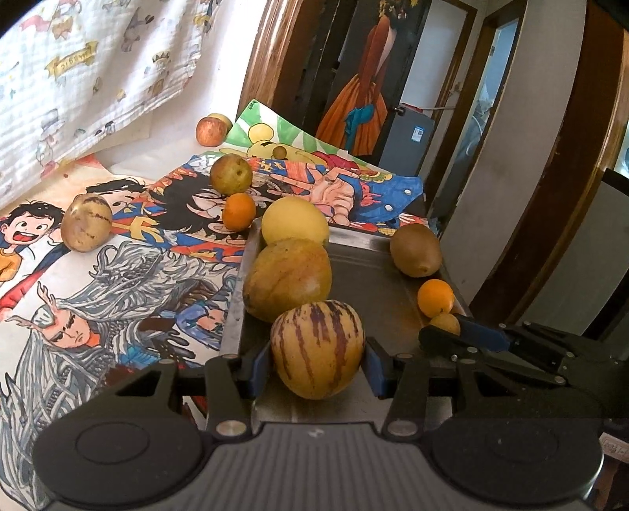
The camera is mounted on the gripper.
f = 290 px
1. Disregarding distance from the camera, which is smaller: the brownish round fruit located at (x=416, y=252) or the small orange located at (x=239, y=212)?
small orange
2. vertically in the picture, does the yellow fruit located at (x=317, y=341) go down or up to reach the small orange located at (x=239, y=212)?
up
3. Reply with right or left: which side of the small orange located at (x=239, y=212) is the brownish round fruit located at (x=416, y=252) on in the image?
right
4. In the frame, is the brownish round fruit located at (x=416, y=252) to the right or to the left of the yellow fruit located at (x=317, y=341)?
right
